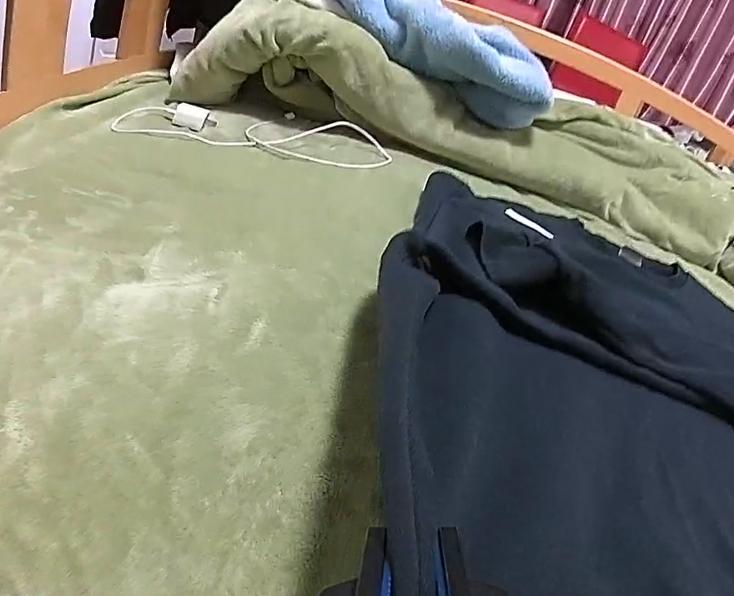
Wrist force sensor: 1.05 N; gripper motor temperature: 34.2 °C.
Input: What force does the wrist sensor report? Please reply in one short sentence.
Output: The wrist force sensor reports 1.05 N.
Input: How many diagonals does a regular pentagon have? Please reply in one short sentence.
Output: A regular pentagon has five diagonals.
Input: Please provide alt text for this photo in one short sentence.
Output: A gripper reaches the edge of a dark garment laid out on a green bed with a wooden frame.
Input: The green bed cover seen at (x=82, y=349) and the light blue towel seen at (x=432, y=18): distance?
Output: 62.9 centimeters.
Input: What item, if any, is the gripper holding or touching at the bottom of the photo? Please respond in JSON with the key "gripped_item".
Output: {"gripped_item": "dark navy garment"}
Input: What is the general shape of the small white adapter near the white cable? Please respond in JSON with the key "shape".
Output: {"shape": "rectangular block"}
